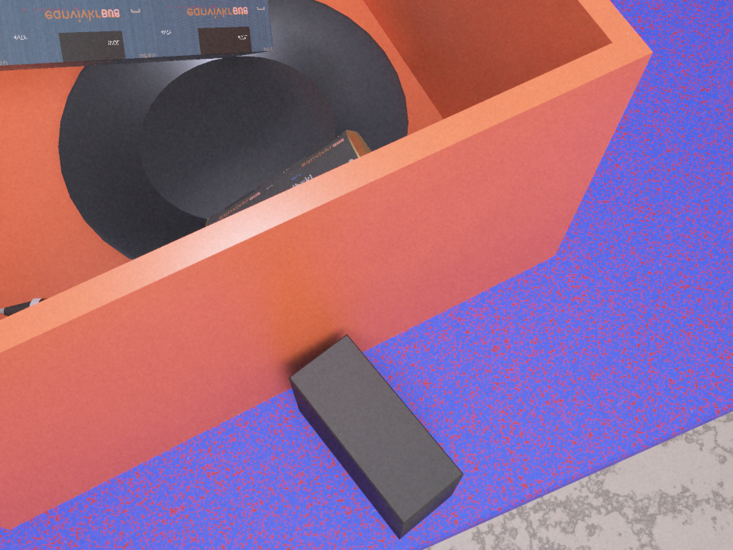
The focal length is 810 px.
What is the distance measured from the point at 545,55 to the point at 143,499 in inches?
14.09

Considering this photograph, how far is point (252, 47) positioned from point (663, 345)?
1.152ft

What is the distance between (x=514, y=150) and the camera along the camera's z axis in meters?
0.392

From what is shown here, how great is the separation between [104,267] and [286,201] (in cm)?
27.3

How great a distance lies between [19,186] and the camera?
23.55 inches

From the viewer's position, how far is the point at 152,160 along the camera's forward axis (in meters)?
0.602

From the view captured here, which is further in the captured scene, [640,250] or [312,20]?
[312,20]

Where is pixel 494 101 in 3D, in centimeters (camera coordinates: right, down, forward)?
(5.7, -7.7, 36.4)

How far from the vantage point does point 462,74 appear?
0.550 meters

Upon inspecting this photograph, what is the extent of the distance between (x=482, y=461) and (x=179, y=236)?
10.09 inches

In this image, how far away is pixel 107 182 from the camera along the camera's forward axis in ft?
1.916

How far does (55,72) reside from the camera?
64.0 centimetres

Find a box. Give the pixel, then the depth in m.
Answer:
(374, 435), 0.449 m

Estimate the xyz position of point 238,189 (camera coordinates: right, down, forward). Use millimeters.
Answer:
(-93, -62, 591)

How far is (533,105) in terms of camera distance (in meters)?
0.363

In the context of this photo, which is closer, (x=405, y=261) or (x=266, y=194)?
(x=405, y=261)

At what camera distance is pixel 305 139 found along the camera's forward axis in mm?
608

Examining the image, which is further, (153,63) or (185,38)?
(153,63)
